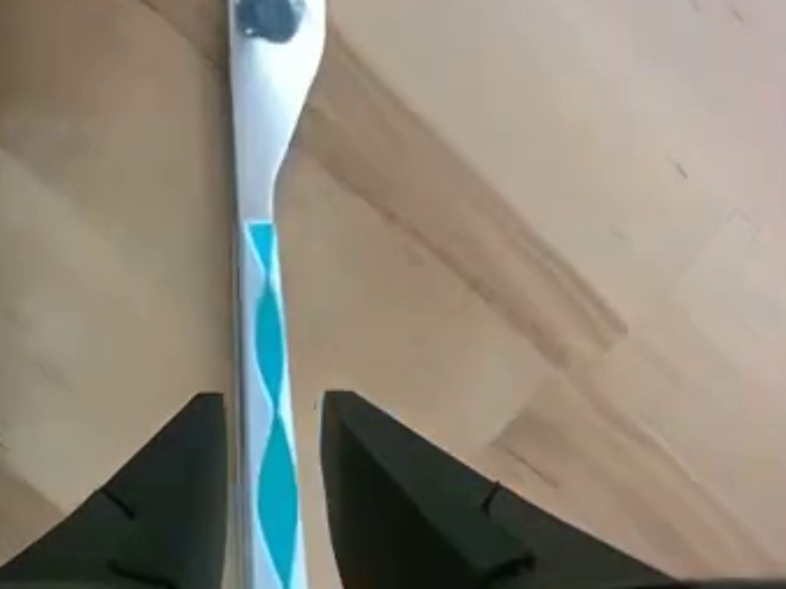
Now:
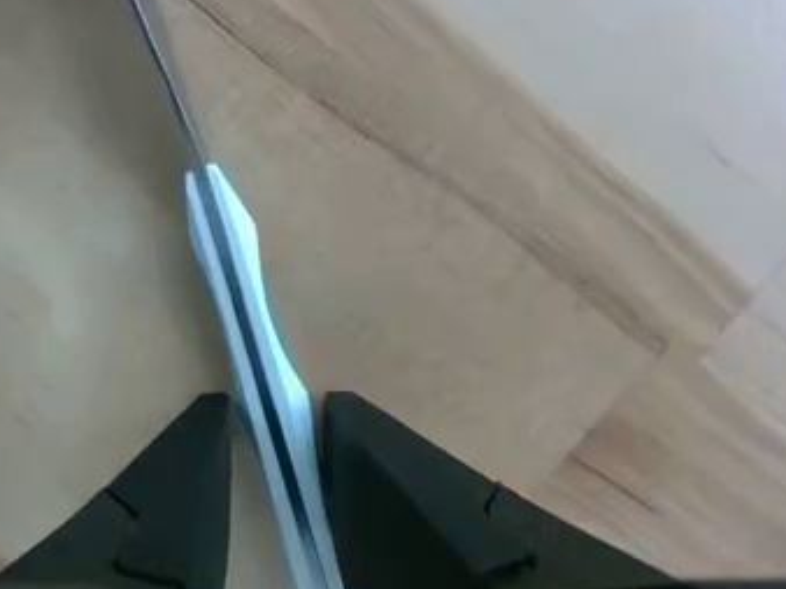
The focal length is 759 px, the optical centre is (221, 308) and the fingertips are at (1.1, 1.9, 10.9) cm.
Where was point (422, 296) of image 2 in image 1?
[393, 317]
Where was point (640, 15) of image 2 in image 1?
[563, 123]
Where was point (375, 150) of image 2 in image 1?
[366, 207]
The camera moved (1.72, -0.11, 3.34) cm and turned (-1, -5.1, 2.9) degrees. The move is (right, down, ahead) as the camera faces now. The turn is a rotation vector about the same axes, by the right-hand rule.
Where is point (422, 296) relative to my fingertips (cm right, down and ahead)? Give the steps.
In image 1: (393, 317)
Lens distortion: small
With the camera's turn undone = (393, 317) rotated by (1, 5.1, -2.9) degrees = (466, 293)
Shift in x = 466 - 422 = 44 px
Pixels from centre = 466 - 221 = 245 px
Depth = (focal length · move right - pixels from centre · move ahead) / shift = (759 · 1.72 - 245 · 3.34) / 44 = (1305.48 - 818.3) / 44 = 487.18 / 44 = 11.1 cm
Right of the camera = (x - centre x) · depth / focal length = (422 - 221) · 11.1 / 759 = 2.9 cm
Down from the camera = (y - centre y) · depth / focal length = (296 - 308) · 11.1 / 759 = -0.2 cm
Offset = (right, down, depth) - fingertips = (2.9, -0.2, 11.1) - (1.1, 1.9, 10.9) = (1.8, -2.1, 0.2) cm
Is that point where the fingertips would close? maybe
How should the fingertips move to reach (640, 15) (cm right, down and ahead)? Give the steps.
In image 1: (563, 123)
Lens distortion: small
With the camera's turn undone = (563, 123) rotated by (1, 5.1, -2.9) degrees = (639, 80)
Shift in y = 80 - 15 = 65 px
Pixels from centre = 80 - 308 = -228 px
Depth = (focal length · move down - pixels from centre · move ahead) / shift = (759 · (-0.11) - (-228) · 3.34) / 65 = (-83.49 - (-761.52)) / 65 = 678.03 / 65 = 10.4 cm
Right of the camera = (x - centre x) · depth / focal length = (640 - 221) · 10.4 / 759 = 5.7 cm
Down from the camera = (y - centre y) · depth / focal length = (15 - 308) · 10.4 / 759 = -4.0 cm
Offset = (right, down, depth) - fingertips = (5.7, -4.0, 10.4) - (1.1, 1.9, 10.9) = (4.6, -5.9, -0.5) cm
Is that point where the fingertips would close? no
